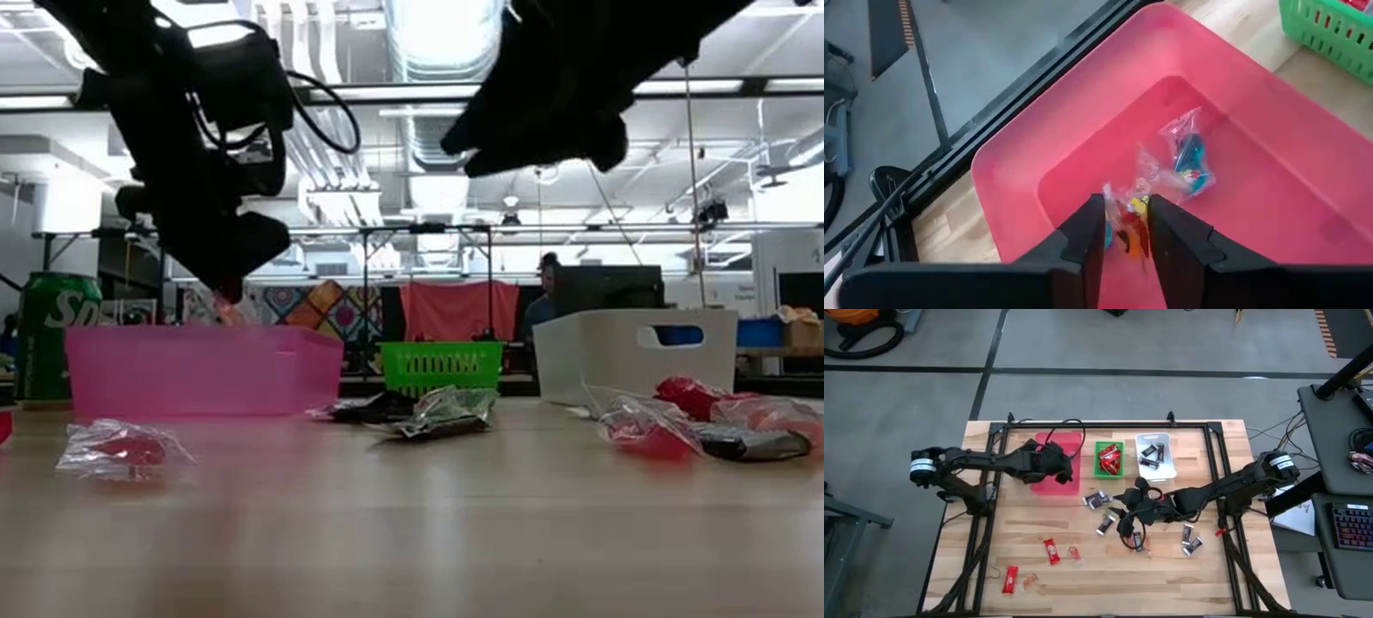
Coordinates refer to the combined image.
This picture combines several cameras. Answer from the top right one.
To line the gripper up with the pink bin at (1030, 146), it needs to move 2.7 inches to the left.
